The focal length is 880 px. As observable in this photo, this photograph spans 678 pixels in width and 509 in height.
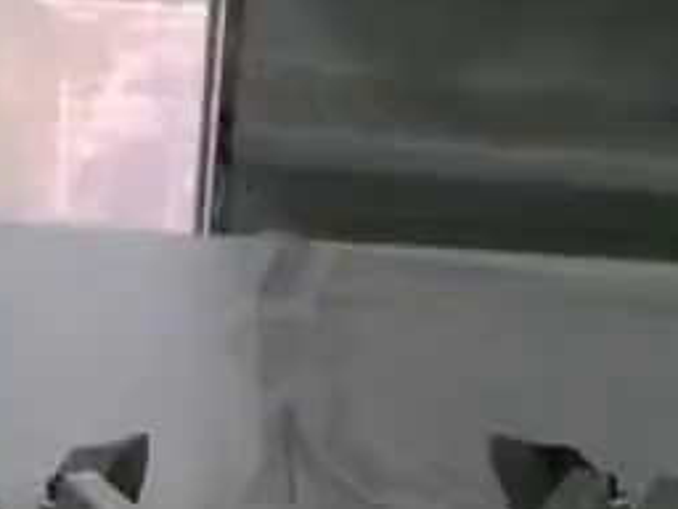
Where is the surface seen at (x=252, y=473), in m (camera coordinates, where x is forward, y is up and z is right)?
(0.312, -0.078, -0.031)

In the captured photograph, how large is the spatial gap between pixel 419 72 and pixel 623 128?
326 millimetres

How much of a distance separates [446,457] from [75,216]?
4.679ft

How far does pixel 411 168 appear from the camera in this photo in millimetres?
1091

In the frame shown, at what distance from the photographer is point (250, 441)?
329 millimetres

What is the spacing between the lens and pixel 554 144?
1.176 meters

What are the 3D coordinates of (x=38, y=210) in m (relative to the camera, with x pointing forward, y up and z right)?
(1.639, 0.085, -0.582)

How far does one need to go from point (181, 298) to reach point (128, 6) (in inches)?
48.08

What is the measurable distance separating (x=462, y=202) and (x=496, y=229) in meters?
0.080

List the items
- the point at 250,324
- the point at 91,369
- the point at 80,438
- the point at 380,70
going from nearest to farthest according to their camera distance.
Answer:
the point at 80,438 < the point at 91,369 < the point at 250,324 < the point at 380,70

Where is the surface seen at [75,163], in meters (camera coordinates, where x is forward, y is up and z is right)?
(1.617, 0.174, -0.502)

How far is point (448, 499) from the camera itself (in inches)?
12.47

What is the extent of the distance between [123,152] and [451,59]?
63.1cm

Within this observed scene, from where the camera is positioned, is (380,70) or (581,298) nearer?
(581,298)

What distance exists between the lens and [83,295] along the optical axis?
42.5 cm

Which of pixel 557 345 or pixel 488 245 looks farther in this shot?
pixel 488 245

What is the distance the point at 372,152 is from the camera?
3.496 feet

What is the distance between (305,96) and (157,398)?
943 mm

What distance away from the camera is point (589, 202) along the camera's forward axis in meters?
1.520

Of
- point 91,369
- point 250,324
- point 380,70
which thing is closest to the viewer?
point 91,369

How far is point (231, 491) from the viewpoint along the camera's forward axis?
300 millimetres

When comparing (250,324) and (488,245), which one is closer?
(250,324)

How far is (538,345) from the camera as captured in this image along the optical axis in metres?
0.445
